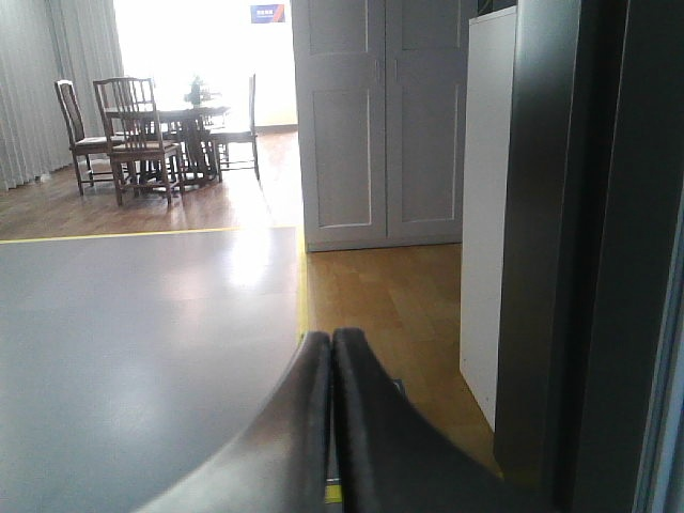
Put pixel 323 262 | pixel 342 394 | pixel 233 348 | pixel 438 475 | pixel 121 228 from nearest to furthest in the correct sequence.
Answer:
pixel 438 475 → pixel 342 394 → pixel 233 348 → pixel 323 262 → pixel 121 228

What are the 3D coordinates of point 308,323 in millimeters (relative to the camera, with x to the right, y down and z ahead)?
(-72, 347, 1989)

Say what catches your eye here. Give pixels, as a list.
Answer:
- blue wall sign [268,14]

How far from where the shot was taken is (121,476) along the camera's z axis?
1389mm

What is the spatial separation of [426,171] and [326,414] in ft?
8.135

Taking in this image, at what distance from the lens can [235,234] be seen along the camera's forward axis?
10.057ft

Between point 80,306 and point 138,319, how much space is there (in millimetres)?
346

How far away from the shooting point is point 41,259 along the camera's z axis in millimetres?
3088

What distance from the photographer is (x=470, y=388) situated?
1519 millimetres

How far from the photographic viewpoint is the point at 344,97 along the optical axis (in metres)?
2.361

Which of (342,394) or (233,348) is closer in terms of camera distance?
(342,394)

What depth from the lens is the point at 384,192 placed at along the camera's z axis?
8.262ft

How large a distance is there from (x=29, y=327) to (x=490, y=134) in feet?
6.586

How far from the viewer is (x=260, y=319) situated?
2226mm

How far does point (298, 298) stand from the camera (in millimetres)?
2244

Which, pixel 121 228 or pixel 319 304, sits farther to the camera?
pixel 121 228

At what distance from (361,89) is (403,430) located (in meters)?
2.374

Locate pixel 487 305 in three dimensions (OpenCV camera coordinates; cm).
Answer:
(40.6, 18.6, 133.3)
